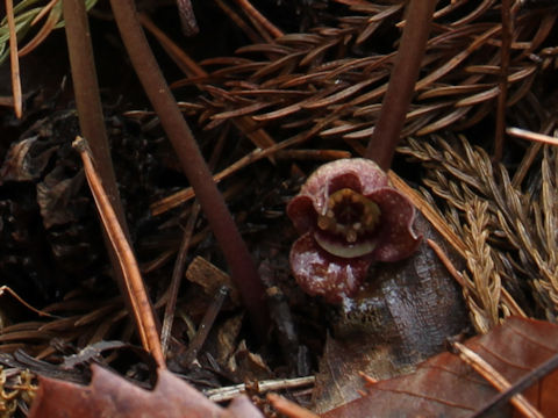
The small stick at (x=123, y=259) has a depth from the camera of 6.4in.
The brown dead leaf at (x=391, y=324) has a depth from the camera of 6.4in.
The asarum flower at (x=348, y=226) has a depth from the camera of 6.5in.
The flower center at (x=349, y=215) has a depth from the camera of 6.5in.
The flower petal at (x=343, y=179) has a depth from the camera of 6.3in.
